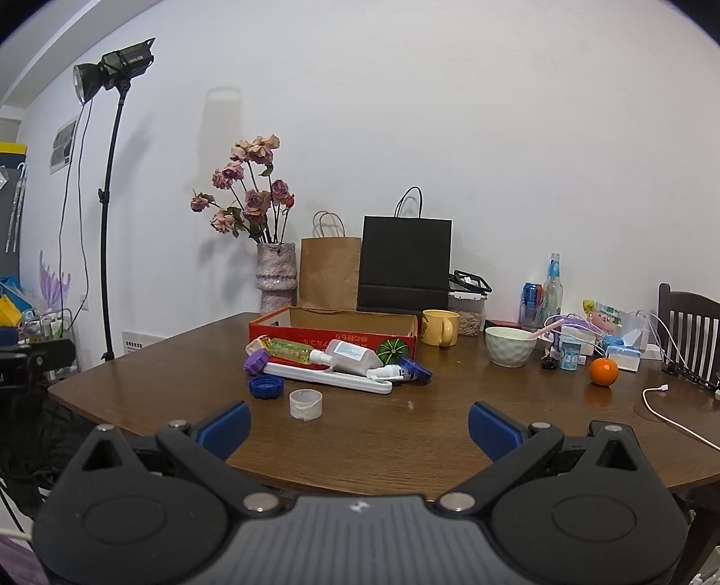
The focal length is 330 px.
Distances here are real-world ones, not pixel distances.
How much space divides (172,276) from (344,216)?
30.03 inches

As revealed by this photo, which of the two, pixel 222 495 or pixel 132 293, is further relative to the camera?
pixel 132 293

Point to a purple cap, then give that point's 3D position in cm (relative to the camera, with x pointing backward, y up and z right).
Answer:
(257, 362), at (-54.6, -6.5, -17.6)

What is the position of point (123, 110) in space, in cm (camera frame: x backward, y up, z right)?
(-112.4, 110.8, -123.2)

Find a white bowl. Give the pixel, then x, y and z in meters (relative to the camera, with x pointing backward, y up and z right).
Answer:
(511, 345), at (-0.636, -0.044, 0.306)

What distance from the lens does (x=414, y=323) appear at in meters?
0.733

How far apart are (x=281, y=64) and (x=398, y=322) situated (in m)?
1.070

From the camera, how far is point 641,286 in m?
0.861

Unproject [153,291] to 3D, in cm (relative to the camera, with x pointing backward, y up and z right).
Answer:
(-125.6, 14.4, -90.6)

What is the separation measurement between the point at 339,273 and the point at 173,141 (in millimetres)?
966

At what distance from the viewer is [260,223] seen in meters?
0.932

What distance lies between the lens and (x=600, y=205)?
848 mm

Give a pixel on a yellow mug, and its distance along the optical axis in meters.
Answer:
(441, 327), 0.791 meters

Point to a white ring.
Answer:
(306, 404)

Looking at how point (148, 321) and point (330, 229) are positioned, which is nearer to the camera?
point (330, 229)

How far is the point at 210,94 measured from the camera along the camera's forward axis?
1034mm

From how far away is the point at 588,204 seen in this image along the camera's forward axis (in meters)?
0.858

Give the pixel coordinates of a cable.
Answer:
(677,425)

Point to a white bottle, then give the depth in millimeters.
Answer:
(349,356), 540 millimeters

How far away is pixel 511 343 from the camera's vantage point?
2.084ft

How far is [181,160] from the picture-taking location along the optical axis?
111.5 cm

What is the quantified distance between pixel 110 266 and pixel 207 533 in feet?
5.787
